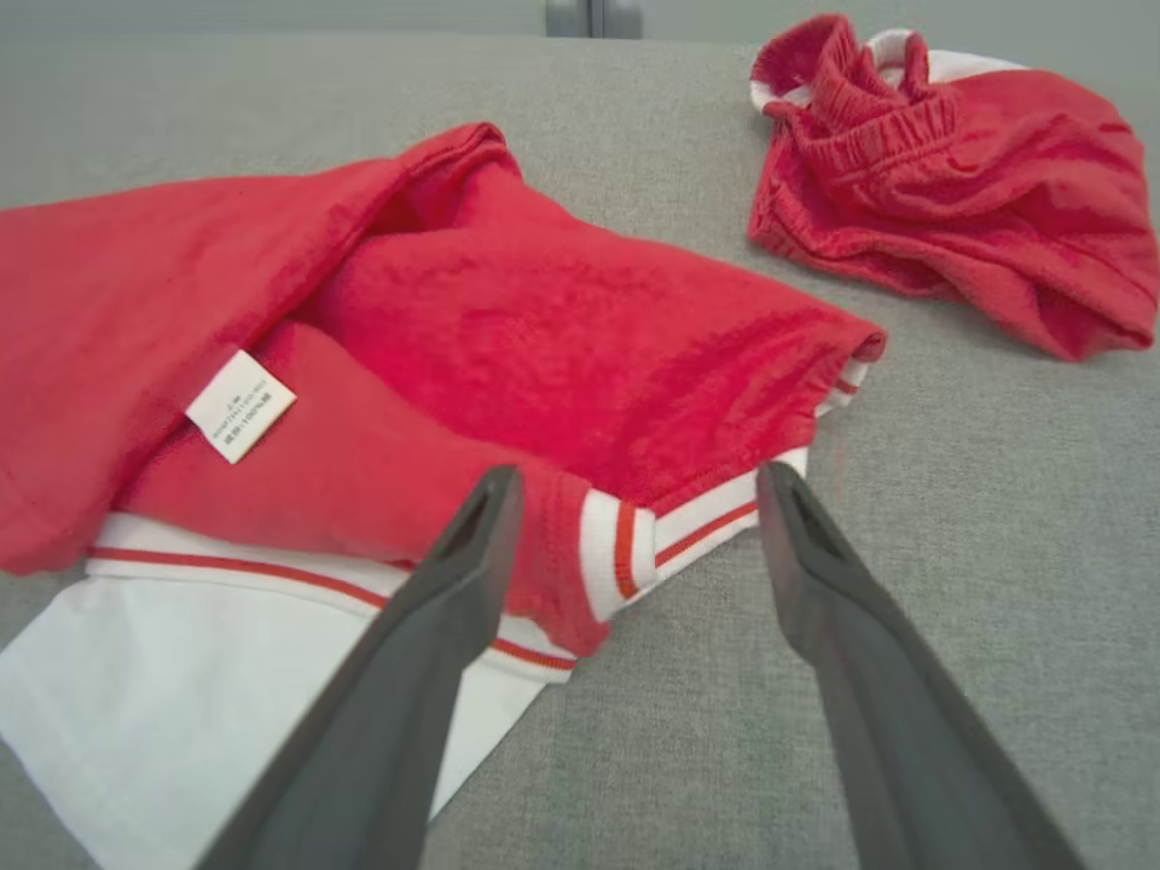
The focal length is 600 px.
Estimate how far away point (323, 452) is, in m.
0.149
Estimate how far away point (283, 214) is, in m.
0.219
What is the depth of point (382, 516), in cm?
13.7
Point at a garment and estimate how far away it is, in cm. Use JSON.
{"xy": [957, 185], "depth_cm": 20.9}
